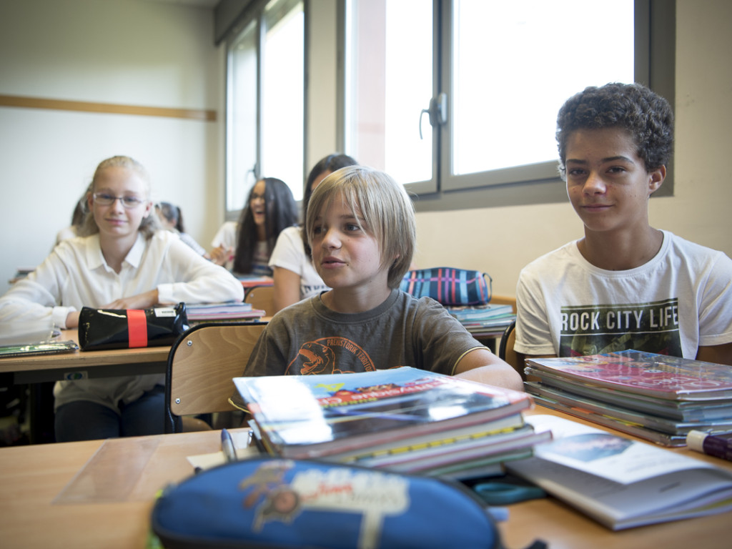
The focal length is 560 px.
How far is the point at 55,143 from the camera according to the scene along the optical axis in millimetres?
6449

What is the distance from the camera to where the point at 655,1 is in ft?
5.95

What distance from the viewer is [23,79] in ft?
20.6

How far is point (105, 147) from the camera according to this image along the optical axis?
6.62 meters

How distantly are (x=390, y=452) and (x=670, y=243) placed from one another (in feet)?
3.71

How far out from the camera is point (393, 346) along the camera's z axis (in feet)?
3.87

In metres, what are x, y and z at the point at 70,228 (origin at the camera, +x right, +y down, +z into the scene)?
(-2.33, -0.36, 4.45)

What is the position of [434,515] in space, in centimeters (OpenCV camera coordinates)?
(5, 18, 41)

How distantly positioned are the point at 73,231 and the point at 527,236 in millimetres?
3480

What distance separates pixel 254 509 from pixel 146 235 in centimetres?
199

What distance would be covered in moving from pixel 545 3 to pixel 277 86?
344 cm

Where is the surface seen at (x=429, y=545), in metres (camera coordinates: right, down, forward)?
(0.04, 0.19, 0.39)

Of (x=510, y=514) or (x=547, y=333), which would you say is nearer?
(x=510, y=514)

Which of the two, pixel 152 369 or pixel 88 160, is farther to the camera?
pixel 88 160

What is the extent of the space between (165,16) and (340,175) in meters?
6.65

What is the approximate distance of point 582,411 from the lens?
867 mm

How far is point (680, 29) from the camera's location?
68.2 inches

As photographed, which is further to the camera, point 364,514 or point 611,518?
point 611,518

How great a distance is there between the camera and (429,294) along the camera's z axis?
88.2 inches

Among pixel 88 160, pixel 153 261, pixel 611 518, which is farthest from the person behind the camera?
pixel 88 160

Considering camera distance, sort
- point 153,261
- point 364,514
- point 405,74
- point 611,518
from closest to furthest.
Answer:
1. point 364,514
2. point 611,518
3. point 153,261
4. point 405,74

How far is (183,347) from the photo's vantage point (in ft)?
4.24

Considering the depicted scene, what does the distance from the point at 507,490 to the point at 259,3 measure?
5681 millimetres
